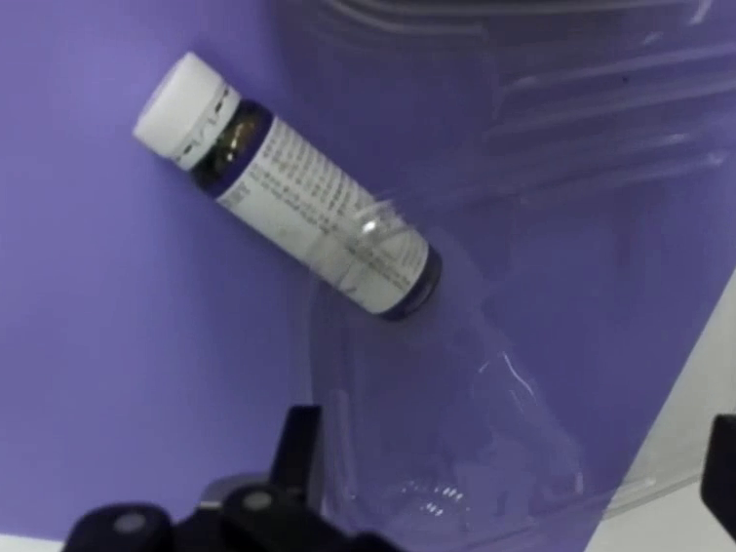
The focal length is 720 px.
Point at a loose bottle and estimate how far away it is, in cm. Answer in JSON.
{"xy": [302, 196], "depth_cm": 16.5}
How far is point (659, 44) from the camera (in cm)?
21.0
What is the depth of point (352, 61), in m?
0.180
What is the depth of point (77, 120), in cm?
16.3
